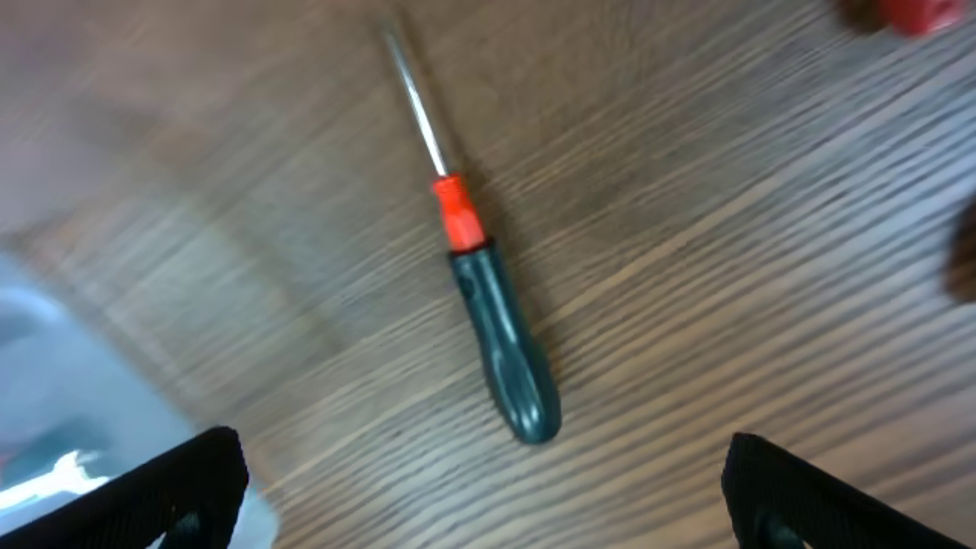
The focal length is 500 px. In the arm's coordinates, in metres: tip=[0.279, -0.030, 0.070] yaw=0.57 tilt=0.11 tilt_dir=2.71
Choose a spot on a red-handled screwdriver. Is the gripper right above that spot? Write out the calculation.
Red-handled screwdriver: pixel (513, 357)
Where the gripper would land: (497, 313)
Error right in the image ≈ 0.005 m
Error up in the image ≈ -0.016 m
Image right, in the arm's axes = (cos(yaw), sin(yaw)) = (cos(0.57), sin(0.57)) = (0.842, 0.540)
Image up, in the arm's axes = (-sin(yaw), cos(yaw)) = (-0.540, 0.842)
Move = error right * image right + error up * image up = 0.005 * (0.842, 0.540) + (-0.016) * (-0.540, 0.842) = (0.013, -0.011) m
Goal = tip + move = (0.279, -0.030) + (0.013, -0.011) = (0.292, -0.041) m
Distance to move = sqrt(0.013^2 + (-0.011)^2) = 0.017 m
Lined up (within 0.02 m)? 0.017 < 0.02, so yes
